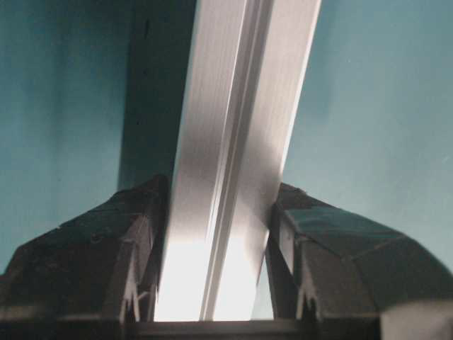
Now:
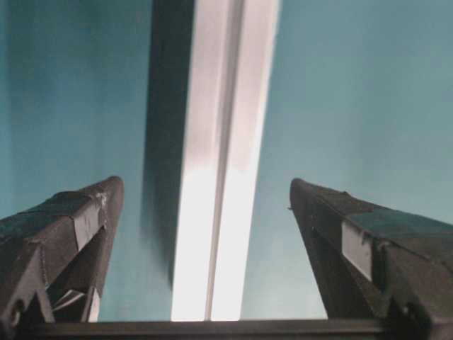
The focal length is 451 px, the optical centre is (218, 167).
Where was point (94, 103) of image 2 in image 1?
[52, 94]
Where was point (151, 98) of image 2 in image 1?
[130, 94]
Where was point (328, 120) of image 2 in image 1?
[363, 143]
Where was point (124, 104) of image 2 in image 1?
[93, 99]
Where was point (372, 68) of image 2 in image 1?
[434, 82]
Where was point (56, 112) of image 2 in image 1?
out of view
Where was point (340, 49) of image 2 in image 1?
[396, 53]
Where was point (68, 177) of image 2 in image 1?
[17, 183]
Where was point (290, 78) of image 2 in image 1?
[322, 85]
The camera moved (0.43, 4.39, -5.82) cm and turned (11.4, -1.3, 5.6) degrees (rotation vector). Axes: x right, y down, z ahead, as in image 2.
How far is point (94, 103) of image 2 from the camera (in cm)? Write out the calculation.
In image 1: (52, 94)
Lens distortion: small
Corrected for the turn = (52, 94) rotated by (-11.4, 1.3, -5.6) degrees = (63, 200)
Disparity in y = 200 - 103 = 97 px
Pixels from centre = 200 - 167 = 33 px
Depth = (focal length × move down - pixels from centre × move ahead) / disparity = (451 × 4.39 - 33 × (-5.82)) / 97 = (1979.89 - (-192.06)) / 97 = 2171.95 / 97 = 22.4 cm
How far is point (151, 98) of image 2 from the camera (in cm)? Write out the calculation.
In image 1: (130, 94)
Lens distortion: small
Corrected for the turn = (130, 94) rotated by (-11.4, 1.3, -5.6) degrees = (139, 193)
Disparity in y = 193 - 98 = 95 px
Pixels from centre = 193 - 167 = 26 px
Depth = (focal length × move down - pixels from centre × move ahead) / disparity = (451 × 4.39 - 26 × (-5.82)) / 95 = (1979.89 - (-151.32)) / 95 = 2131.21 / 95 = 22.4 cm
